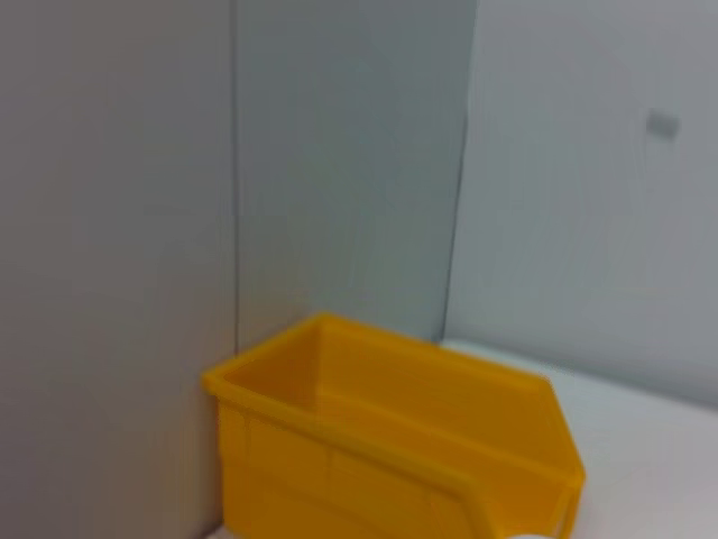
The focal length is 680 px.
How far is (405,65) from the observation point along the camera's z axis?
58.8 cm

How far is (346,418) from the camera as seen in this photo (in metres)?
0.53

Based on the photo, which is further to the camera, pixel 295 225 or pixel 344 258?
pixel 344 258

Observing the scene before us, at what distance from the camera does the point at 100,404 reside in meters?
0.36

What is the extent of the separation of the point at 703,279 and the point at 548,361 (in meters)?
0.18

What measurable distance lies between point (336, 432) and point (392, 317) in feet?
1.00

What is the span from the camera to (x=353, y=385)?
0.52 metres

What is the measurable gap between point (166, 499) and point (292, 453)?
0.09 meters

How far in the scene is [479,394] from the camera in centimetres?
47.2

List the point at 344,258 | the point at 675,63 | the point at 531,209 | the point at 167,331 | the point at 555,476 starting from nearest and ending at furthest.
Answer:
the point at 167,331
the point at 555,476
the point at 344,258
the point at 675,63
the point at 531,209

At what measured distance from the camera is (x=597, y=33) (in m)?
0.67

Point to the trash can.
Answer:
(393, 438)

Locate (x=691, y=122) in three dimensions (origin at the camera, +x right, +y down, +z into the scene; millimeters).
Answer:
(320, -141, 650)

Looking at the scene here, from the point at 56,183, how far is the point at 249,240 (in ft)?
0.50

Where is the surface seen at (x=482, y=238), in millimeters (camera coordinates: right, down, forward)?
(149, -39, 775)

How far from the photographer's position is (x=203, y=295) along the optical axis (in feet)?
1.36

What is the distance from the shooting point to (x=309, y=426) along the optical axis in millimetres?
393

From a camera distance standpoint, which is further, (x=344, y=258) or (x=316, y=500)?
(x=344, y=258)
